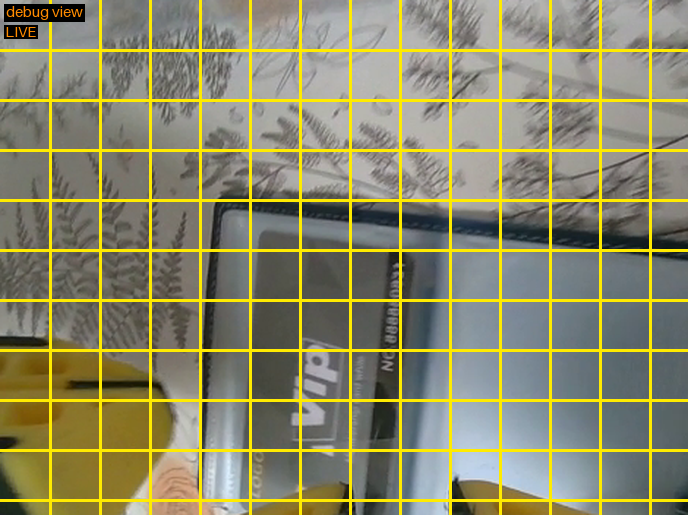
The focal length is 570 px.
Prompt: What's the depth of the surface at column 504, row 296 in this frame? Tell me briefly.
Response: About 0.126 metres from the camera.

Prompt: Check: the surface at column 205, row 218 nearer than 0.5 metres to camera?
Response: Yes.

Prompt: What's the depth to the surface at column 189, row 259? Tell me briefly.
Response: It's about 0.208 metres away.

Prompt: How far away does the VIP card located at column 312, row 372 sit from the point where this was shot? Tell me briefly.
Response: Maybe 0.158 metres.

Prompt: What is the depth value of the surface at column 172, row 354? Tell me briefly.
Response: Its depth is about 0.213 metres.

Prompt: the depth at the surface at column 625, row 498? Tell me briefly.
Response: Roughly 0.112 metres from the viewpoint.

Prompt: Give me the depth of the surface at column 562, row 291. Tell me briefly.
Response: 0.119 metres, roughly.

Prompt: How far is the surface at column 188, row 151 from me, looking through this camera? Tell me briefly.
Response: The depth is 0.209 metres.

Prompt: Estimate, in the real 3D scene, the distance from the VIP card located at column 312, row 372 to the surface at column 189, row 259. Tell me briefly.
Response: Looks like 0.074 metres.

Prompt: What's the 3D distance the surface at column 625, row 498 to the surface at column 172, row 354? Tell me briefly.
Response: approx 0.159 metres

